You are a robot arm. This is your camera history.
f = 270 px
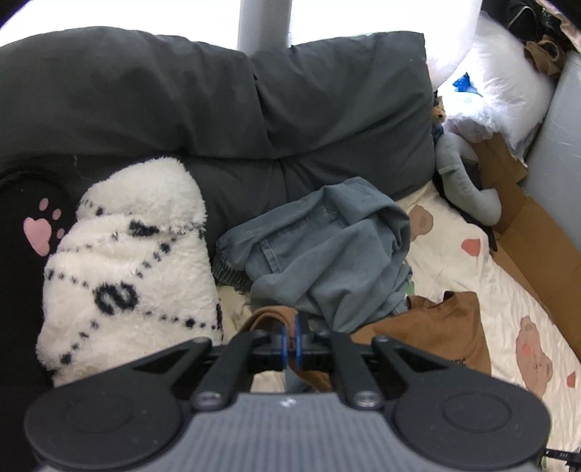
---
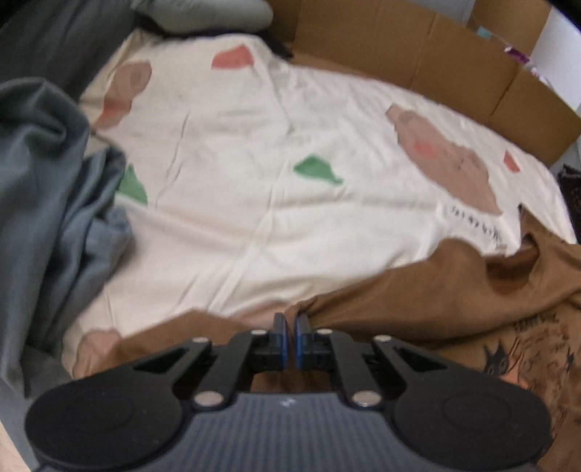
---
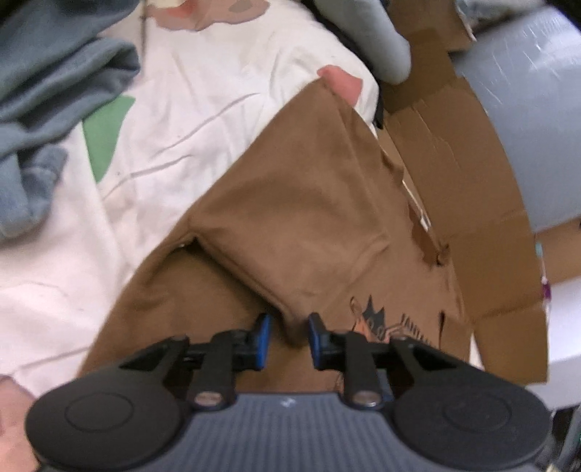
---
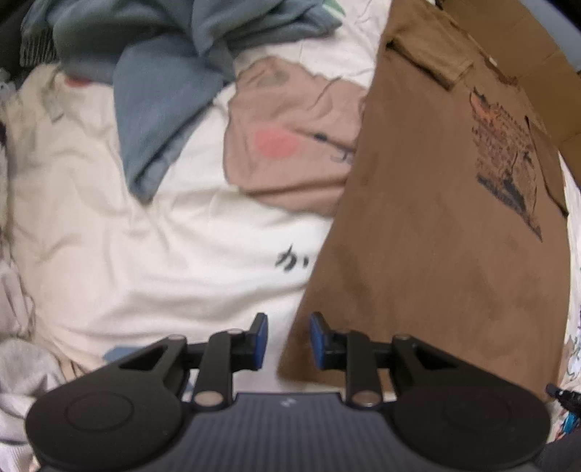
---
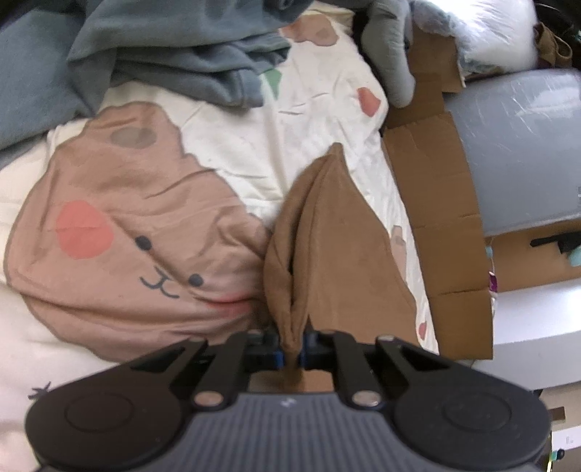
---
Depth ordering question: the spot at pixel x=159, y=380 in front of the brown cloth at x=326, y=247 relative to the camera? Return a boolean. true
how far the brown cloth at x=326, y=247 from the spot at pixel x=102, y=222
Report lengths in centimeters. 22.0
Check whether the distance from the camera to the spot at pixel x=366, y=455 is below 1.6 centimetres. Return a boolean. false
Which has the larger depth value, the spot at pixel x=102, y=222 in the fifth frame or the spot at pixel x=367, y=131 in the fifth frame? spot at pixel x=367, y=131 in the fifth frame
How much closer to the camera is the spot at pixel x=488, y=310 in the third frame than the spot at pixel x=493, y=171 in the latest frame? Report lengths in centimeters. 8.0
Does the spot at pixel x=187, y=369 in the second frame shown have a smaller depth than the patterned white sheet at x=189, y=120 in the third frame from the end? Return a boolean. true
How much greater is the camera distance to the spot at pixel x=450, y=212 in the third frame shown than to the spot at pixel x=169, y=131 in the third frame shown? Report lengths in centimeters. 33.4
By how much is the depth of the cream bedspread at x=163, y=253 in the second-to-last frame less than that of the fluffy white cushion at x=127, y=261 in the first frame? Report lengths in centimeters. 7.8
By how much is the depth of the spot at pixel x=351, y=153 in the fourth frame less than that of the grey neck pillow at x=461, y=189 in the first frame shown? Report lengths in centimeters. 37.7
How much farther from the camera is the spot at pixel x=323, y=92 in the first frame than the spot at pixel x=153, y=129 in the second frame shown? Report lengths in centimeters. 14.5
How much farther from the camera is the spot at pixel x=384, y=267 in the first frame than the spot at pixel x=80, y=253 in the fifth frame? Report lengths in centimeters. 32.0
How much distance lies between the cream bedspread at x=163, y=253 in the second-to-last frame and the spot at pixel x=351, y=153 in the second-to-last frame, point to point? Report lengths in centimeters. 17.3
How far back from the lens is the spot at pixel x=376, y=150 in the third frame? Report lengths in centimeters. 31.3
